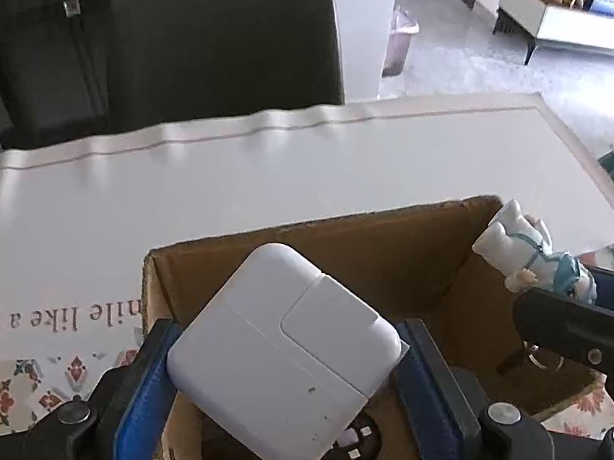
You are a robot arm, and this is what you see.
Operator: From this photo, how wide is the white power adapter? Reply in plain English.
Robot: It measures about 42mm.
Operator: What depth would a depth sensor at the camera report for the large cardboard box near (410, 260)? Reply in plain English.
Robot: Somewhere near 314mm.
